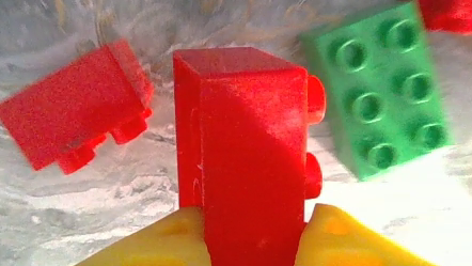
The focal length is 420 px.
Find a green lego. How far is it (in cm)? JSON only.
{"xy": [371, 60], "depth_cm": 12.2}
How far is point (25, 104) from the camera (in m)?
0.100
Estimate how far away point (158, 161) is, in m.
0.139
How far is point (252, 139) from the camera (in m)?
0.072
